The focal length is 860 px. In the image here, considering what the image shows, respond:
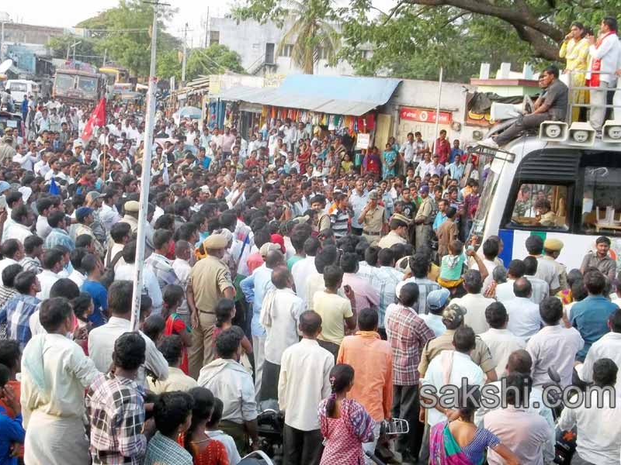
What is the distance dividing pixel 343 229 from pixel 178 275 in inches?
220

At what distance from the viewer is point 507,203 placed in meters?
10.5

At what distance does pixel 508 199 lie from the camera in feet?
34.5

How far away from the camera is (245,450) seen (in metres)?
6.41

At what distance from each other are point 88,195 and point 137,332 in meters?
7.03

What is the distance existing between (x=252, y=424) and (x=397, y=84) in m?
18.1

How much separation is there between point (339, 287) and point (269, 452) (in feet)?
5.39

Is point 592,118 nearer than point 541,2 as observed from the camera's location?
Yes

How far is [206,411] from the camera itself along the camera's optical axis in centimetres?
504

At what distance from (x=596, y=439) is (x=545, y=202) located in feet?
16.4

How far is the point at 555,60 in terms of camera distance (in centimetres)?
1780

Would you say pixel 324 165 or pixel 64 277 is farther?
pixel 324 165

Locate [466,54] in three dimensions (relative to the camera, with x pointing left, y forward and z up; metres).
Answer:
(-6.75, 37.46, 7.73)

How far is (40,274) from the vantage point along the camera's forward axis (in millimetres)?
7835

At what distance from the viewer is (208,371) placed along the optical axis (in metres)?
6.14

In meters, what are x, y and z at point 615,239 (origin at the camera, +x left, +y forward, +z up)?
(-3.71, 10.51, -0.08)

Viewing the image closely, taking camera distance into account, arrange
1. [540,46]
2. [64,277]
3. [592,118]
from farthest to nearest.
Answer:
[540,46]
[592,118]
[64,277]

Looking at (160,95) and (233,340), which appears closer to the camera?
(233,340)

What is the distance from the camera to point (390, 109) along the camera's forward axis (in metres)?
23.7

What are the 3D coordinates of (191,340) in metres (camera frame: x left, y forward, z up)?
(1.03, 7.47, -0.94)

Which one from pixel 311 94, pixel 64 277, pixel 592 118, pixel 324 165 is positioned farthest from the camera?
pixel 311 94

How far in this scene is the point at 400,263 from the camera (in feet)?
32.3

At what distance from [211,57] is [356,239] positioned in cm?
4861
